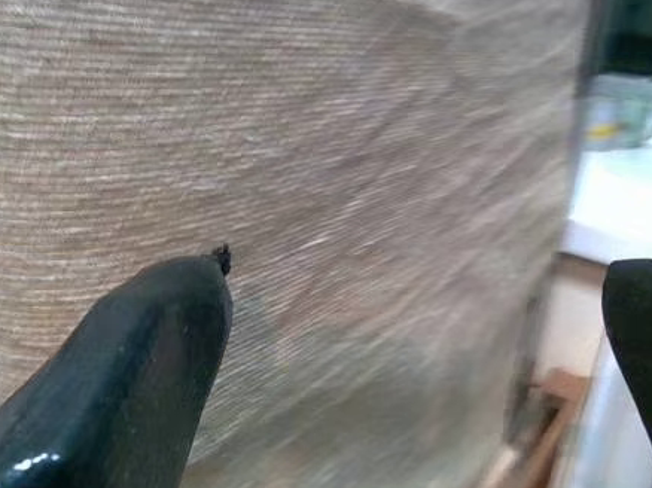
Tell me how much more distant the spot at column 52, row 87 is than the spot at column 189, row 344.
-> 2.2 cm
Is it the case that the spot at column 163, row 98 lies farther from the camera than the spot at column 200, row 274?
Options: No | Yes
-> Yes
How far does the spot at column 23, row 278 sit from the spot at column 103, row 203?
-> 2.1 cm
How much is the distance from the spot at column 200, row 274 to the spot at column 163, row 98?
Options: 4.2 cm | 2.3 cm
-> 4.2 cm
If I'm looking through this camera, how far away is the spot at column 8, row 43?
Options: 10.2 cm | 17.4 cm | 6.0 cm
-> 10.2 cm
